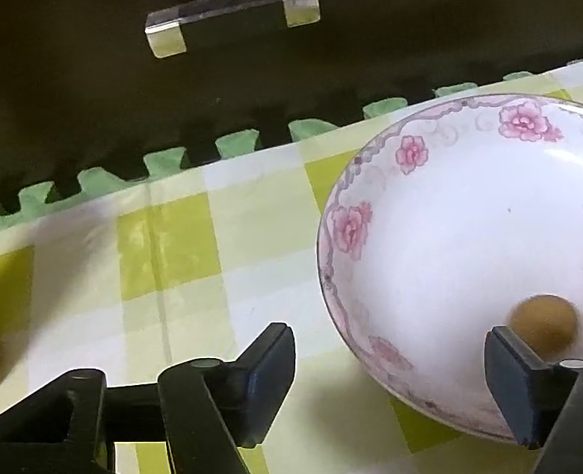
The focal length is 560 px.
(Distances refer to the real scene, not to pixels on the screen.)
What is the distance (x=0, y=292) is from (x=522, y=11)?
0.35 m

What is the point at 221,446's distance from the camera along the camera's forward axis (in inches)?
3.13

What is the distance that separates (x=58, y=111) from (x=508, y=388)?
0.29m

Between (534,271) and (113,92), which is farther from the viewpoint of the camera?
(113,92)

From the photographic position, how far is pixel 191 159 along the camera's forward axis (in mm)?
334

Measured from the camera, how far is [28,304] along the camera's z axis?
0.927 ft

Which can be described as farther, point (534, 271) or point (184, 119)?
point (184, 119)

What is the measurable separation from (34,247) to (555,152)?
29.7 centimetres

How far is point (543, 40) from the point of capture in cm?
31.2

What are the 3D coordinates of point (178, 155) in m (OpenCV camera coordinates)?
(-0.070, -0.049, 0.333)

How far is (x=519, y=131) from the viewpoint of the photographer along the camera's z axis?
0.882 feet

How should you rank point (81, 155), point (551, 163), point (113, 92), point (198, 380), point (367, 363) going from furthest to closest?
point (81, 155) → point (113, 92) → point (551, 163) → point (367, 363) → point (198, 380)

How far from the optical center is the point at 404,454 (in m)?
0.20

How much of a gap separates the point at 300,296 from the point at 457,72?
0.17m

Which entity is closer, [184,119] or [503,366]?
[503,366]

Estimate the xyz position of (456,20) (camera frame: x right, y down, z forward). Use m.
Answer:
(0.093, -0.127, 0.298)

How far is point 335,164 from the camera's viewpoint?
12.08 inches

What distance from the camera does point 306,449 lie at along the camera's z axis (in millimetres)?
213

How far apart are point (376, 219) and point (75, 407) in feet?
0.62

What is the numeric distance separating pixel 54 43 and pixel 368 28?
17.6 centimetres

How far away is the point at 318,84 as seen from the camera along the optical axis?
320 millimetres

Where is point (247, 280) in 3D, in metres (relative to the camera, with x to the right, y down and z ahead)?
(-0.022, 0.021, 0.270)

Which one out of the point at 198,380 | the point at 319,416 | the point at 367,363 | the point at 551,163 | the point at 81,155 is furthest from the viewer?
the point at 81,155
